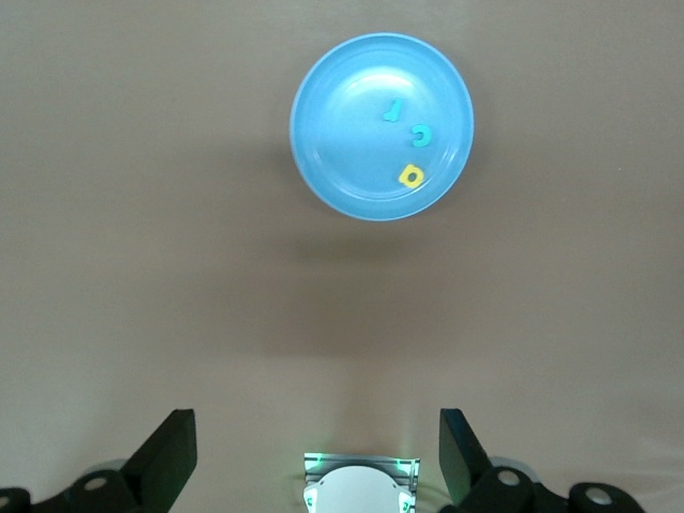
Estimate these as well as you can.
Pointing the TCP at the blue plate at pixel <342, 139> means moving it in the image up.
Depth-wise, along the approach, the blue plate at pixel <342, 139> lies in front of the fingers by 32 cm.
